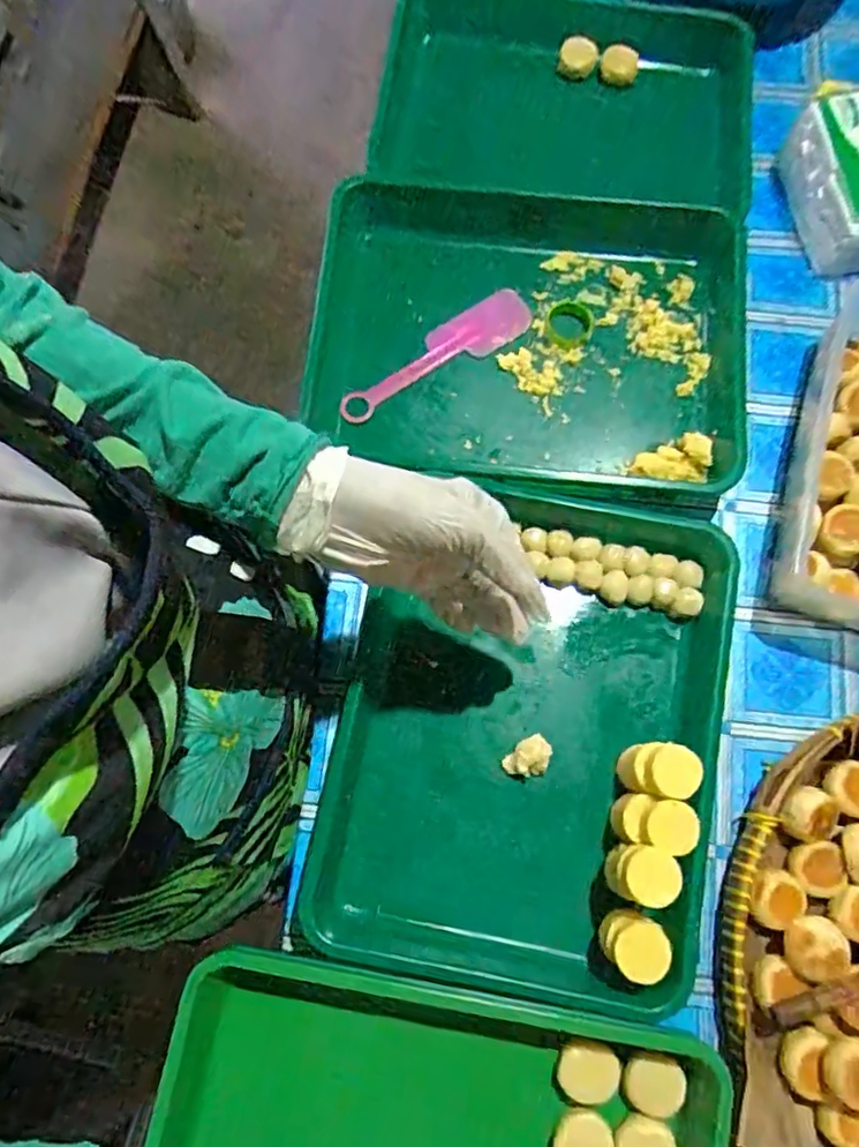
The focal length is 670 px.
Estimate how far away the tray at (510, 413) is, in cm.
58.2
